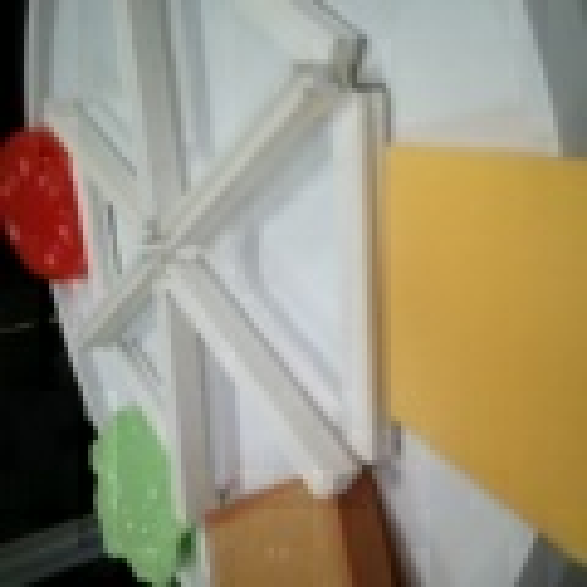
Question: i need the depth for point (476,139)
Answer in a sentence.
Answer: Point (476,139) sits 5.4 inches from the camera.

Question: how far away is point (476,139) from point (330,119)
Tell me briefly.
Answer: Straight-line distance, point (330,119) to point (476,139): 1.4 inches.

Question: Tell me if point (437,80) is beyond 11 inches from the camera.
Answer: No.

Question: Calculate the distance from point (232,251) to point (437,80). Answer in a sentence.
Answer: The distance separating point (232,251) and point (437,80) is roughly 3.4 inches.

